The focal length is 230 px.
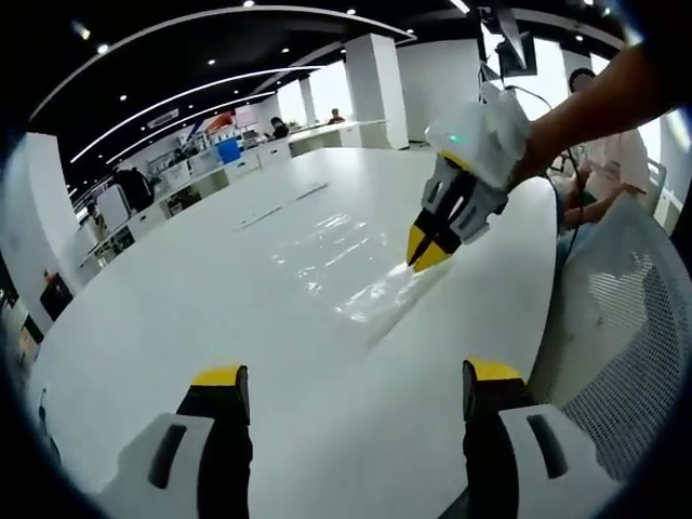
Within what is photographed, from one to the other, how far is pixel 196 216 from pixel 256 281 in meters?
0.584

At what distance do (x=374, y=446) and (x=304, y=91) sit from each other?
7397 millimetres

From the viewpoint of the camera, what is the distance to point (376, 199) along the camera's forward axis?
0.487 meters

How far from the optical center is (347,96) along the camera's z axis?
4.541m

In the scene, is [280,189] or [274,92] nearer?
[280,189]

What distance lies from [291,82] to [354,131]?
4.309m

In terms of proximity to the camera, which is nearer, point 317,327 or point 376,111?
point 317,327

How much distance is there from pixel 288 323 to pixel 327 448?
147 millimetres

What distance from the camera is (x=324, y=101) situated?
510.7cm

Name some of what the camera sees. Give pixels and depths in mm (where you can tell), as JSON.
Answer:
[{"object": "thin strip", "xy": [283, 204], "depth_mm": 557}, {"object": "white table", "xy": [162, 314], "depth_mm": 287}, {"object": "clear plastic zip bag", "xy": [344, 257]}]

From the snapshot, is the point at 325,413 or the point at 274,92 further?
the point at 274,92

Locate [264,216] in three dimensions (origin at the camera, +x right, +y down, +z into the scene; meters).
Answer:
(-0.210, -0.104, 0.518)

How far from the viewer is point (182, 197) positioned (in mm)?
3719

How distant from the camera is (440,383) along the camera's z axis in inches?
6.56

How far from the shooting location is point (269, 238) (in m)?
0.424

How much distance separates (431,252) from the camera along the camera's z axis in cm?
22.3

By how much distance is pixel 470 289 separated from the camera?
24.5 centimetres

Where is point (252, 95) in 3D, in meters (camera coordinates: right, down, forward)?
(-3.111, -5.160, 5.308)
